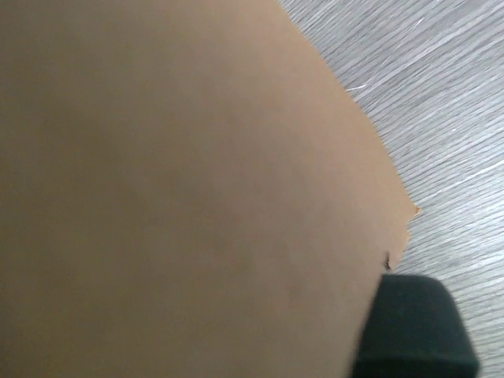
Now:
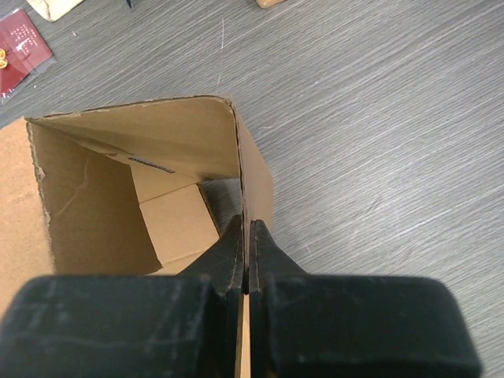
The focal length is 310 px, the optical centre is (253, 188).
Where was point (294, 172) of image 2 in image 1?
[408, 158]
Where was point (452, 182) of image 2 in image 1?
out of view
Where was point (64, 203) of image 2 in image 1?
moved
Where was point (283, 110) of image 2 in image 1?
[386, 54]
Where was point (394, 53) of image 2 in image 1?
out of view
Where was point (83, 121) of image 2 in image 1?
moved
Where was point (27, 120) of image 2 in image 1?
moved
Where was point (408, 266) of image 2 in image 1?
out of view
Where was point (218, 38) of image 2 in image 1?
out of view
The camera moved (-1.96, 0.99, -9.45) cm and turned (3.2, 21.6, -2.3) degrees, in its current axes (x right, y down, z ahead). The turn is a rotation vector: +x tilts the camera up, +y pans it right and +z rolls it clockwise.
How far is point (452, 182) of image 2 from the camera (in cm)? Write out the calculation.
Match in image 1: out of view, so can't triangulate
Estimated depth: about 26.3 cm
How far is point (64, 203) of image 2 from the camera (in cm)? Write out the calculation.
Match in image 1: it moved, so can't triangulate
Estimated depth: about 10.5 cm
